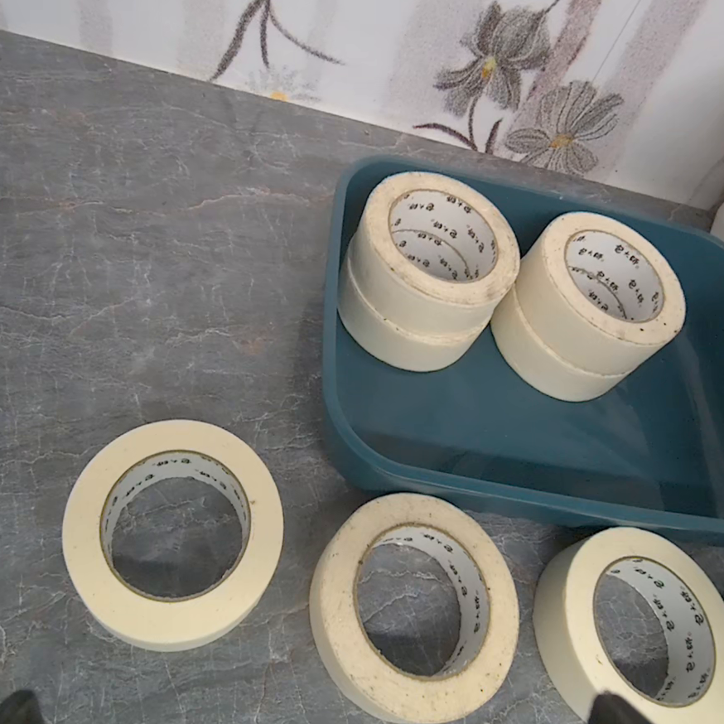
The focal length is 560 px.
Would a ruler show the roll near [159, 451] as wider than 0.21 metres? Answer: Nope
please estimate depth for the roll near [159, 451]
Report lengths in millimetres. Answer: 317
